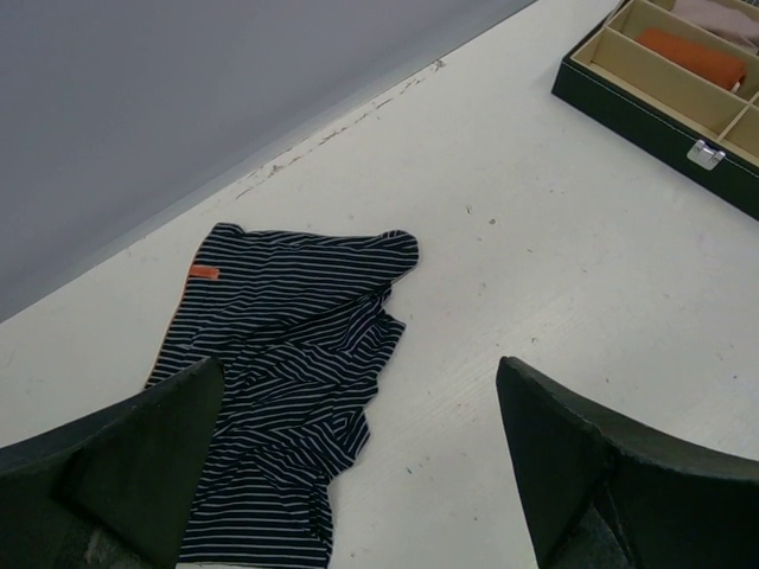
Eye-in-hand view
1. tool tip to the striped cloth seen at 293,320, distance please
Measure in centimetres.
Around 28.8cm.
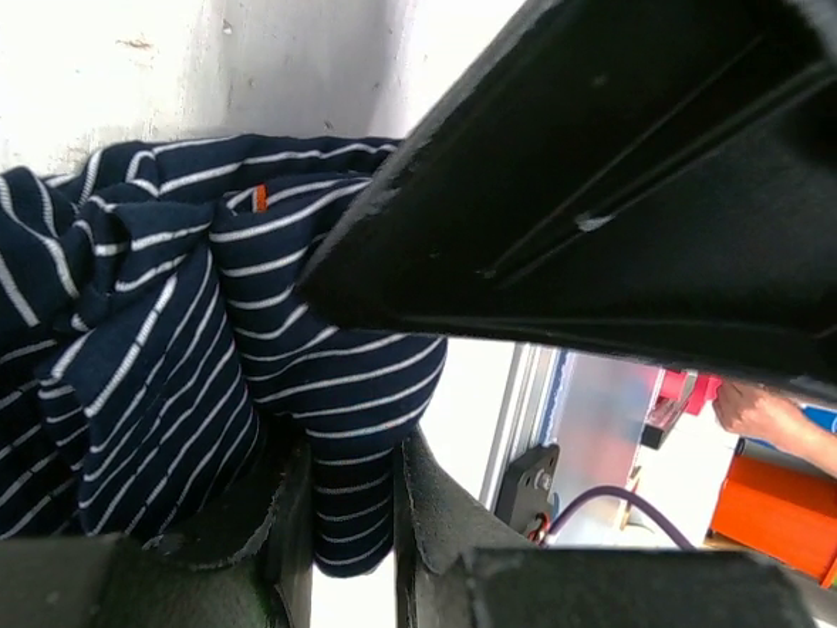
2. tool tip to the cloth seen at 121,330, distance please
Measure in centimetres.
Around 7.7cm.
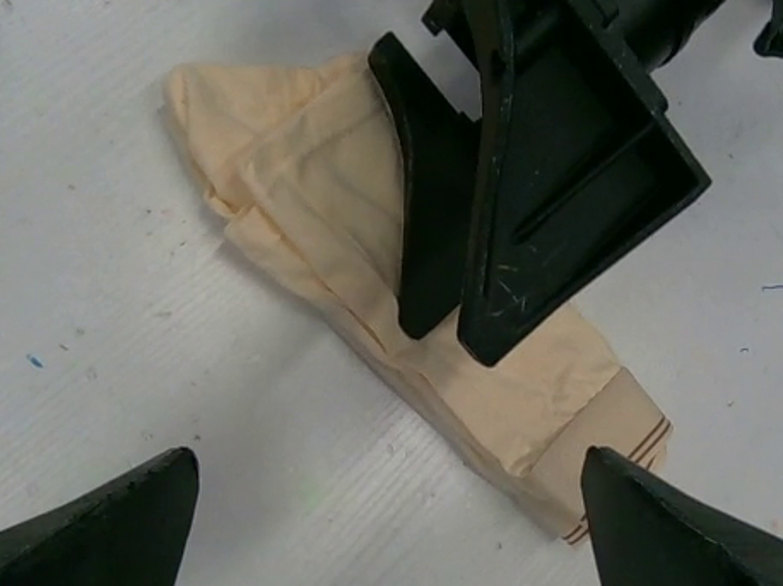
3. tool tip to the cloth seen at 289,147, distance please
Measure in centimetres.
Around 16.2cm.
